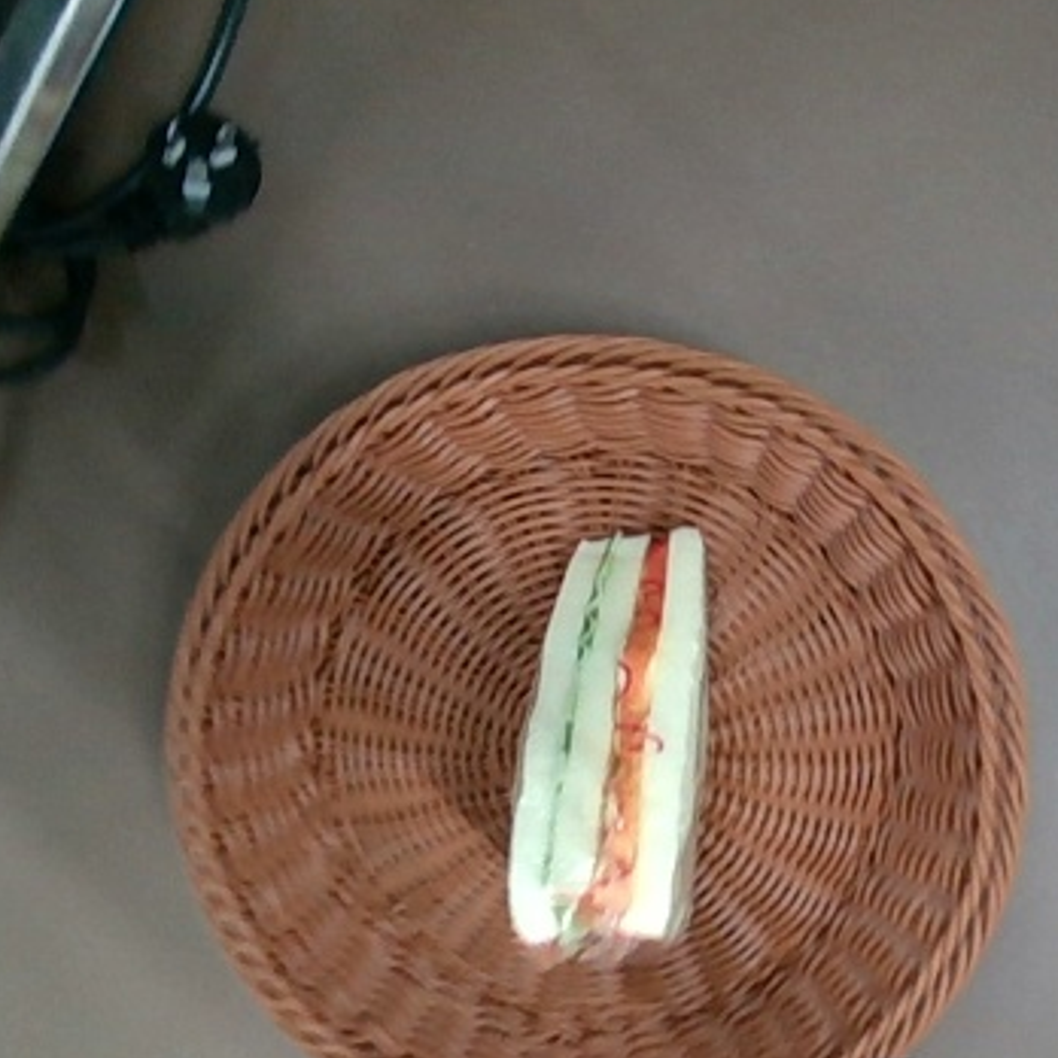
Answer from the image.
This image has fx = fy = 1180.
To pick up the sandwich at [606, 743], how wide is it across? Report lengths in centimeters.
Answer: 5.7 centimeters
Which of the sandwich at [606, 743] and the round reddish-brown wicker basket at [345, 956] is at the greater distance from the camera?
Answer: the round reddish-brown wicker basket
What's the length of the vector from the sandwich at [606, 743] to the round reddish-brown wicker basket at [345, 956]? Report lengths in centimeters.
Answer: 15.8 centimeters
